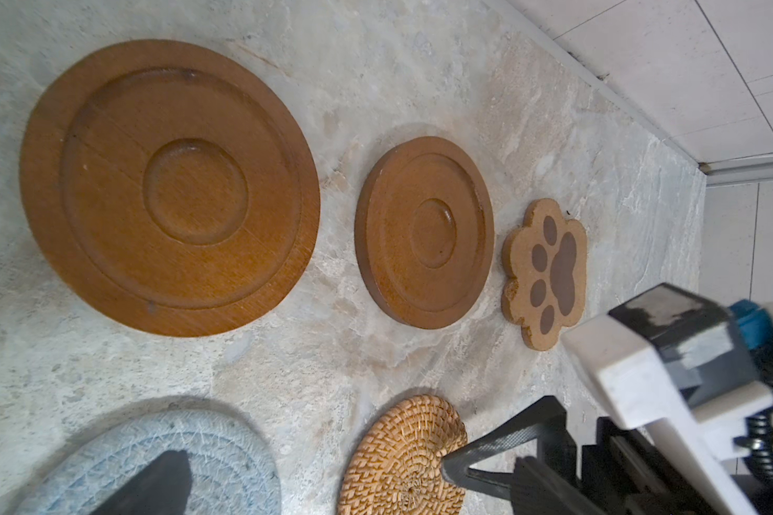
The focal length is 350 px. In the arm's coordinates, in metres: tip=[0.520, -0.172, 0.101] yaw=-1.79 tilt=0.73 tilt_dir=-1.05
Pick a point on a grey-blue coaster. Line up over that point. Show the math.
Grey-blue coaster: pixel (234, 502)
Where the gripper would land: (245, 380)
Gap right in the picture ≈ -0.006 m
Gap up in the picture ≈ -0.051 m
Picture right, in the arm's axes = (cos(yaw), sin(yaw)) = (cos(-1.79), sin(-1.79)) = (-0.217, -0.976)
Picture up, in the arm's axes = (-sin(yaw), cos(yaw)) = (0.976, -0.217)
Move = gap right × picture right + gap up × picture up = -0.006 × (-0.217, -0.976) + (-0.051) × (0.976, -0.217) = (-0.048, 0.017) m
New position = tip + move = (0.520, -0.172) + (-0.048, 0.017) = (0.472, -0.155) m
Length of the move = √((-0.048)² + 0.017²) = 0.051 m
Lined up already (within 0.02 m)? 0.051 ≥ 0.02, so no
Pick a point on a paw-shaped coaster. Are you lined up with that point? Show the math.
Paw-shaped coaster: pixel (545, 245)
Where the gripper would land: (245, 380)
Gap right in the picture ≈ 0.244 m
Gap up in the picture ≈ 0.067 m
Picture right, in the arm's axes = (cos(yaw), sin(yaw)) = (cos(-1.79), sin(-1.79)) = (-0.217, -0.976)
Picture up, in the arm's axes = (-sin(yaw), cos(yaw)) = (0.976, -0.217)
Move = gap right × picture right + gap up × picture up = 0.244 × (-0.217, -0.976) + 0.067 × (0.976, -0.217) = (0.012, -0.253) m
New position = tip + move = (0.520, -0.172) + (0.012, -0.253) = (0.532, -0.425) m
Length of the move = √(0.012² + (-0.253)²) = 0.253 m
Lined up (within 0.02 m)? 0.253 ≥ 0.02, so no
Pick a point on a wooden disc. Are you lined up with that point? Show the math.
Wooden disc: pixel (172, 190)
Where the gripper would land: (245, 380)
Gap right in the picture ≈ -0.033 m
Gap up in the picture ≈ 0.079 m
Picture right, in the arm's axes = (cos(yaw), sin(yaw)) = (cos(-1.79), sin(-1.79)) = (-0.217, -0.976)
Picture up, in the arm's axes = (-sin(yaw), cos(yaw)) = (0.976, -0.217)
Move = gap right × picture right + gap up × picture up = -0.033 × (-0.217, -0.976) + 0.079 × (0.976, -0.217) = (0.084, 0.015) m
New position = tip + move = (0.520, -0.172) + (0.084, 0.015) = (0.604, -0.157) m
Length of the move = √(0.084² + 0.015²) = 0.085 m
Lined up (within 0.02 m)? 0.085 ≥ 0.02, so no
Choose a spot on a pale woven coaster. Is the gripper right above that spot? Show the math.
Pale woven coaster: pixel (398, 504)
Where the gripper would land: (245, 380)
Gap right in the picture ≈ 0.094 m
Gap up in the picture ≈ -0.088 m
Picture right, in the arm's axes = (cos(yaw), sin(yaw)) = (cos(-1.79), sin(-1.79)) = (-0.217, -0.976)
Picture up, in the arm's axes = (-sin(yaw), cos(yaw)) = (0.976, -0.217)
Move = gap right × picture right + gap up × picture up = 0.094 × (-0.217, -0.976) + (-0.088) × (0.976, -0.217) = (-0.106, -0.073) m
New position = tip + move = (0.520, -0.172) + (-0.106, -0.073) = (0.414, -0.245) m
Length of the move = √((-0.106)² + (-0.073)²) = 0.129 m
Lined up (within 0.02 m)? 0.129 ≥ 0.02, so no
